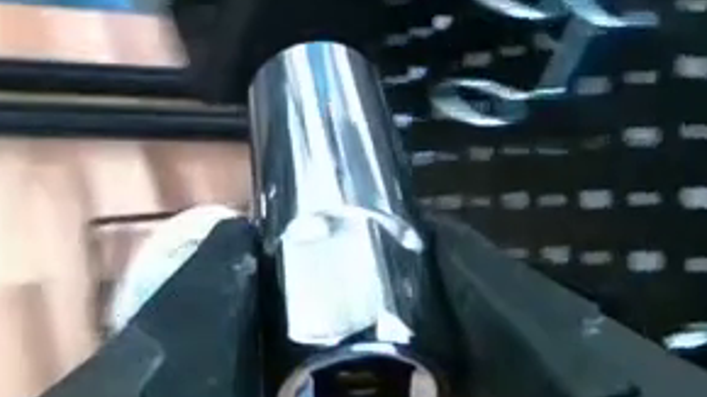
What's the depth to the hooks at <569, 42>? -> Its depth is about 256 millimetres.
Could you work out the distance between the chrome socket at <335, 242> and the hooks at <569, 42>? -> Roughly 187 millimetres.
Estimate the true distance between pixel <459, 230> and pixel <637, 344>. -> Roughly 33 millimetres in a straight line.
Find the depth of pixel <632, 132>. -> Approximately 238 millimetres.
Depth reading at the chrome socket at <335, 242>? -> Somewhere near 91 millimetres.
